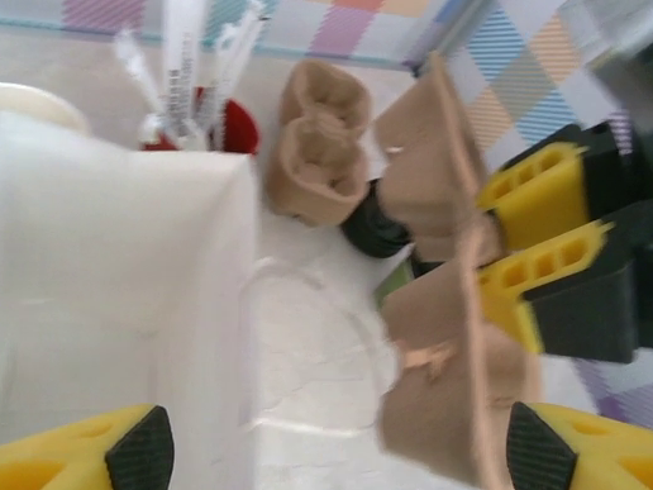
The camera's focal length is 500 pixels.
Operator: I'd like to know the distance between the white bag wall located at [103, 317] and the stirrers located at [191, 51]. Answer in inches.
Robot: about 9.9 in
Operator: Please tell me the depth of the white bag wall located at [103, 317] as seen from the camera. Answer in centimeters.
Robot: about 44.1 cm
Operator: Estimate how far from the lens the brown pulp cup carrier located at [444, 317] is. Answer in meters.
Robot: about 0.163 m
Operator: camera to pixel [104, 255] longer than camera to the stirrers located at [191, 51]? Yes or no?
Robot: no
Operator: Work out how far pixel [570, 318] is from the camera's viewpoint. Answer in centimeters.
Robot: about 17.7 cm
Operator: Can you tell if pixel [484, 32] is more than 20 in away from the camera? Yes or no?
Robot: yes
